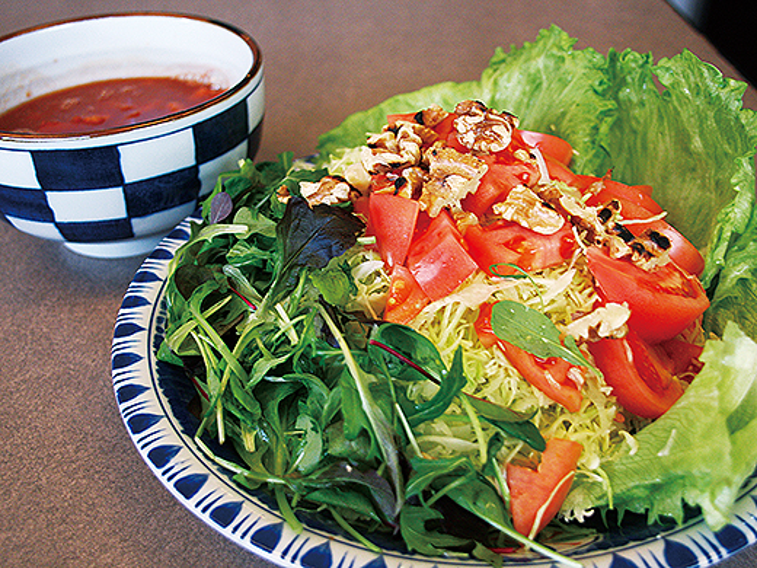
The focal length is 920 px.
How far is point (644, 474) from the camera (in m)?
0.328
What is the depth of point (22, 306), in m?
0.459
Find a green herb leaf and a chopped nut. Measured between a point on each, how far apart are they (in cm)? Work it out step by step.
Green herb leaf: at (310, 241), depth ≈ 37.1 cm
Chopped nut: at (396, 147), depth ≈ 41.3 cm
Offset across the image ≈ 5.7 cm
Depth offset = 41.3 − 37.1 = 4.2 cm
Total distance = √(offset across the image² + depth offset²) = √(5.7² + 4.2²) = 7.1 cm
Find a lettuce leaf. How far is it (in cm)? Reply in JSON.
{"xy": [516, 91], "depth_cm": 51.1}
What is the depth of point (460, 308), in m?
0.367
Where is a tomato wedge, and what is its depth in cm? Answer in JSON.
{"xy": [650, 294], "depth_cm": 36.0}
